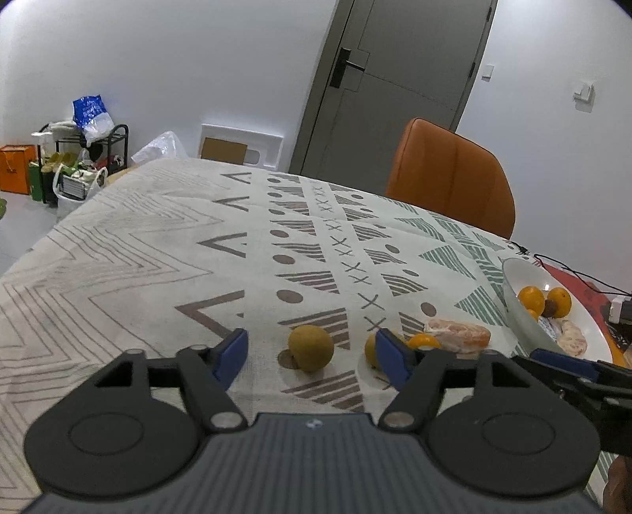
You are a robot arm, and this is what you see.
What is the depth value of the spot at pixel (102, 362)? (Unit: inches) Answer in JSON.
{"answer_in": 4.8}

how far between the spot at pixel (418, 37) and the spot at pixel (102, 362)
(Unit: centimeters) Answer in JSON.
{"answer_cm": 181.7}

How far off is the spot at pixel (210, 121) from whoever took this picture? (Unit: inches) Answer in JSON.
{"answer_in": 55.0}

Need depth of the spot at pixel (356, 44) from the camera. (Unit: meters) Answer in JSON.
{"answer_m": 1.217}

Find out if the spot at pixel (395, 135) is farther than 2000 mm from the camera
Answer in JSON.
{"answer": false}

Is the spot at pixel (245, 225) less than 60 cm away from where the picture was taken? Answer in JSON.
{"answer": true}

